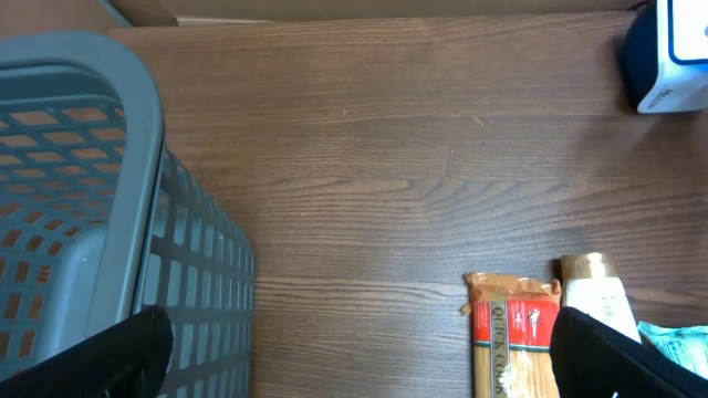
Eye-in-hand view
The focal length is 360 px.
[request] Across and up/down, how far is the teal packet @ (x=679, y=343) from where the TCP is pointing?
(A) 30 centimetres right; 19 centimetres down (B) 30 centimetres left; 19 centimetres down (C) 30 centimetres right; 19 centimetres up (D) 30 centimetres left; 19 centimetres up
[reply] A
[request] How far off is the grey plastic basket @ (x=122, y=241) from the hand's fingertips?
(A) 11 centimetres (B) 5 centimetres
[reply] A
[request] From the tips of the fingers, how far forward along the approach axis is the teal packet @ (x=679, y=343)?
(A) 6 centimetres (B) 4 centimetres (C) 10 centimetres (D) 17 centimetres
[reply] D
